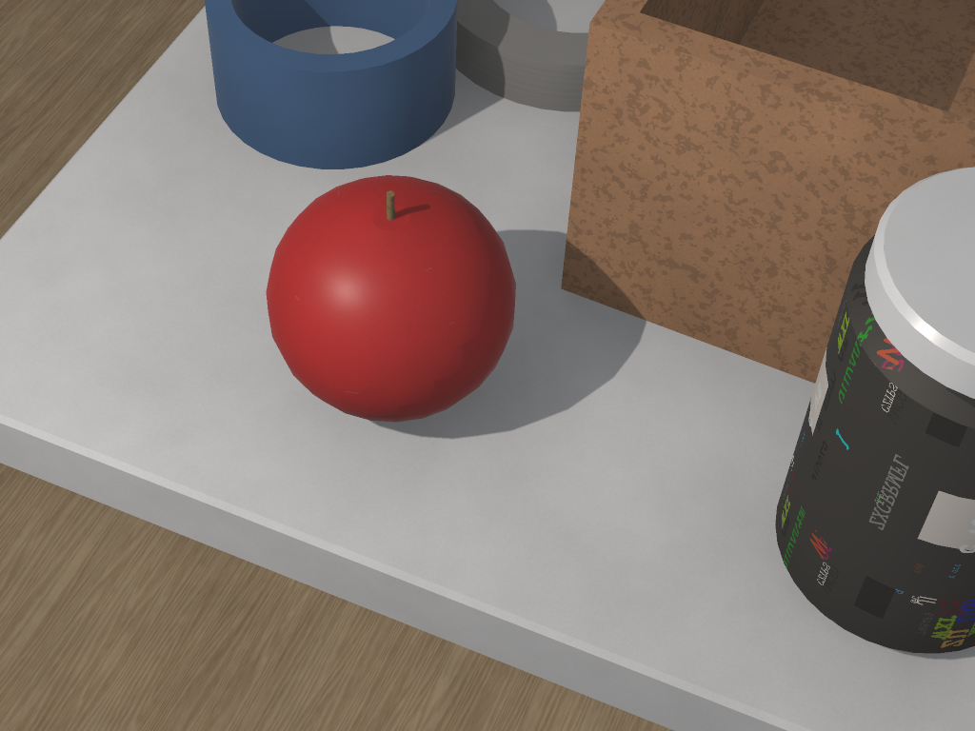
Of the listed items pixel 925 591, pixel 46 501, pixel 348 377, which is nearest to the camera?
pixel 925 591

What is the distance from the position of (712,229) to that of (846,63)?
0.570 ft

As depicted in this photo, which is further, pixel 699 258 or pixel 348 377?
pixel 699 258

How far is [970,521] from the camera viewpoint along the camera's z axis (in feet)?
1.401

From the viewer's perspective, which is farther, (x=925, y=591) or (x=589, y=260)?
(x=589, y=260)

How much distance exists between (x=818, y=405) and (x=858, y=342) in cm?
4.1

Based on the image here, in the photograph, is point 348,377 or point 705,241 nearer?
point 348,377

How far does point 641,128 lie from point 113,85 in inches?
61.31

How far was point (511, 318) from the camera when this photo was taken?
1.687ft

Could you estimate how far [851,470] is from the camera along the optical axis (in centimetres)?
44.1

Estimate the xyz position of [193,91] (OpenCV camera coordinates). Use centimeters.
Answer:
(-11.7, -10.9, 63.7)

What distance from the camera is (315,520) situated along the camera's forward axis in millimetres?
511

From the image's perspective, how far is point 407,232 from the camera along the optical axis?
0.490m

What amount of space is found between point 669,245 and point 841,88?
9.0cm

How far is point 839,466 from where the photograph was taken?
1.463 feet

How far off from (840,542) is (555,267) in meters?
0.168

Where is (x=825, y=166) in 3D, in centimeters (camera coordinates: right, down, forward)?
(10.2, -6.0, 48.4)

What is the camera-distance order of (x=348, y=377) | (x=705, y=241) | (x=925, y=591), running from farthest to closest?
(x=705, y=241)
(x=348, y=377)
(x=925, y=591)

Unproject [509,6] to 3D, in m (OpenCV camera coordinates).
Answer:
(0.009, -0.152, 0.679)

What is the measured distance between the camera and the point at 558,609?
0.493m

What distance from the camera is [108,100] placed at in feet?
6.356

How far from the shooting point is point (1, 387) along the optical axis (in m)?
0.540

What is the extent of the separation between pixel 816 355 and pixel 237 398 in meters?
0.196
